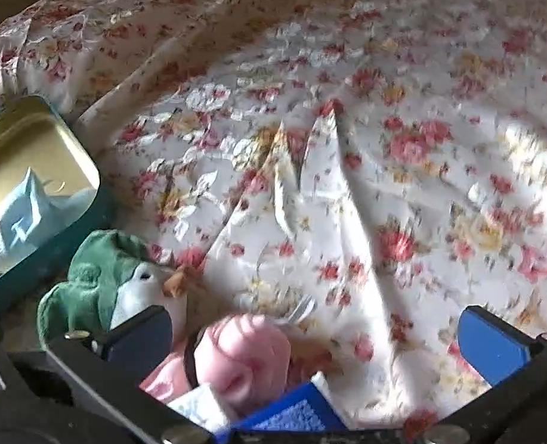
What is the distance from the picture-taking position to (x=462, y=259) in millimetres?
237

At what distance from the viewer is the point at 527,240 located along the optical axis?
0.231 meters

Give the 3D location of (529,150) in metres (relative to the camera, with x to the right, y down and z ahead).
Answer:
(0.173, -0.048, 0.264)

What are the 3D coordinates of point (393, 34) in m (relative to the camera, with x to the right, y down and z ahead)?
(0.124, -0.197, 0.427)

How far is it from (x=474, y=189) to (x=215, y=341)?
0.184 meters

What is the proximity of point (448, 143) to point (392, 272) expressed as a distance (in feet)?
0.371

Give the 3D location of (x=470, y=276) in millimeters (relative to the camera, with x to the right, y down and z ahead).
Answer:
(108, 31, 228)

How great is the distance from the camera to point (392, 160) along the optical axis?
295mm

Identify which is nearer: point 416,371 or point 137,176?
point 416,371

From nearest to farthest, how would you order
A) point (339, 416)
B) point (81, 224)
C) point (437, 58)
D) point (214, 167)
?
point (339, 416) → point (81, 224) → point (214, 167) → point (437, 58)

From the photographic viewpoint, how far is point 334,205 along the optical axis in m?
0.282

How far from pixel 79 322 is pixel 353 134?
225 mm

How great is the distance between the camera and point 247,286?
26.8cm

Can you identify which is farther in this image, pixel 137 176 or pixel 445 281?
pixel 137 176

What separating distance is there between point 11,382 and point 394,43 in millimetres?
432

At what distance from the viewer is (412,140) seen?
0.304 metres

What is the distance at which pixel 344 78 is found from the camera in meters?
0.376

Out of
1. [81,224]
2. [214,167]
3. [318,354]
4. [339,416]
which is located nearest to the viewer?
[339,416]

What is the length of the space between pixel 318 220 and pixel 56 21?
416 mm

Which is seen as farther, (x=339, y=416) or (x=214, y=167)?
(x=214, y=167)

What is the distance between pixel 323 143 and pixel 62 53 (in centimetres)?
29.9

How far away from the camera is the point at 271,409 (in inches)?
6.43

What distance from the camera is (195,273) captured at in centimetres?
28.3
